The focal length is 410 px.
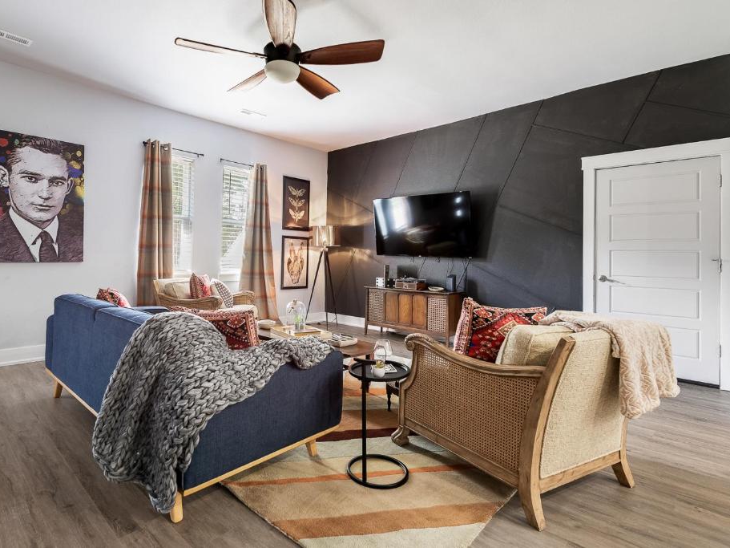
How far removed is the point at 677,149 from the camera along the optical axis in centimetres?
370

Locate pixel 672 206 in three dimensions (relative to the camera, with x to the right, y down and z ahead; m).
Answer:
(2.77, -0.61, 3.77)

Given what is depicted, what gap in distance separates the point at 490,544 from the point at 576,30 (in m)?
3.51

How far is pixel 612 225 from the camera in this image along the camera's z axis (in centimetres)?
408

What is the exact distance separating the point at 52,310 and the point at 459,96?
191 inches

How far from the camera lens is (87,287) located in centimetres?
426

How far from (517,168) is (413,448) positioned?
140 inches

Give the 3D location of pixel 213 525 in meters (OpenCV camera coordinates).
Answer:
(-0.61, 1.00, 1.60)

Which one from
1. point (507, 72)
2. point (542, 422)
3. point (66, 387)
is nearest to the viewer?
point (542, 422)

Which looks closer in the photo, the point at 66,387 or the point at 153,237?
the point at 66,387

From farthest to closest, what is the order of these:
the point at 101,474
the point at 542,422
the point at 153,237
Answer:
the point at 153,237, the point at 101,474, the point at 542,422

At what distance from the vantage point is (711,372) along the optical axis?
361 cm

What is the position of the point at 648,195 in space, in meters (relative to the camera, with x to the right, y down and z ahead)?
(2.64, -0.73, 3.89)

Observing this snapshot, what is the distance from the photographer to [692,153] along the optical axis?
3641 millimetres

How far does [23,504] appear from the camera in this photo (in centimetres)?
168

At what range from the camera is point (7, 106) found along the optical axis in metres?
3.70

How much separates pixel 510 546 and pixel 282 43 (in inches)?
124

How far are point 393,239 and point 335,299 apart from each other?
1627 mm

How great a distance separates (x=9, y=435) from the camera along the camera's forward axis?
2.31 m

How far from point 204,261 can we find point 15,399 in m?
2.62

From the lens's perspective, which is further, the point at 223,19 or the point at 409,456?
the point at 223,19

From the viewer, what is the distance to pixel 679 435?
8.60 ft

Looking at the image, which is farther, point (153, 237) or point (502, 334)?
point (153, 237)
